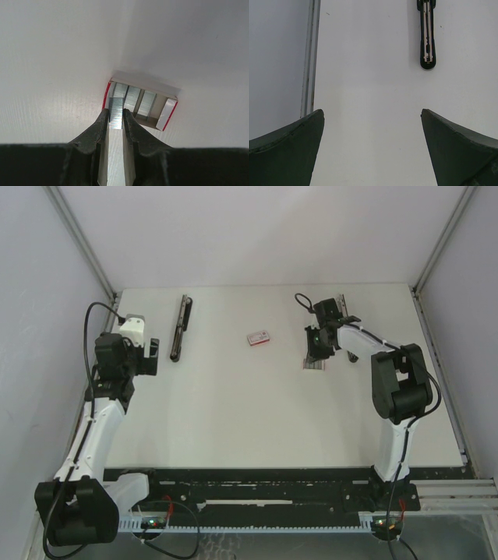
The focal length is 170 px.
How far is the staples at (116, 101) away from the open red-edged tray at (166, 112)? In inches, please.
~2.4 inches
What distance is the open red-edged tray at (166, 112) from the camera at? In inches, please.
~6.7 inches
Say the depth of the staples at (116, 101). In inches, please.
~5.4 inches
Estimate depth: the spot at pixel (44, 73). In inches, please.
~7.0 inches
